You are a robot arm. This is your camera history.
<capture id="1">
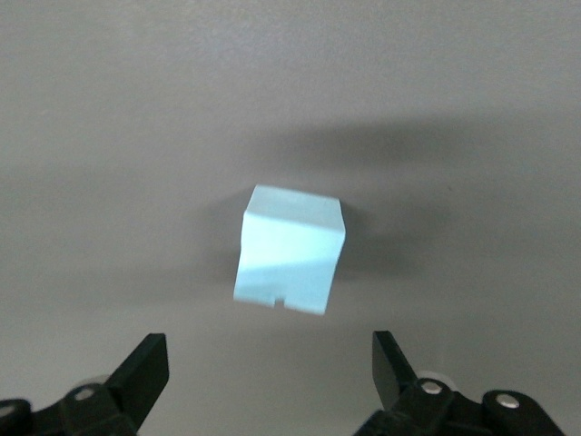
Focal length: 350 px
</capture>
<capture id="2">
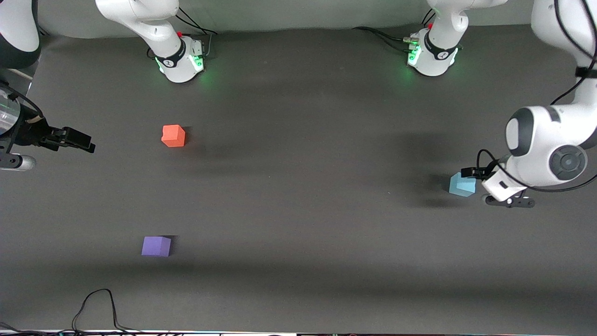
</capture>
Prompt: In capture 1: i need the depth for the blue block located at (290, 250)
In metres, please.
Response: 0.207

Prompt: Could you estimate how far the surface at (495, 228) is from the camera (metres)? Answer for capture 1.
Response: 0.261

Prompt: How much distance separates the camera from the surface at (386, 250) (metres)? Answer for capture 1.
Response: 0.271

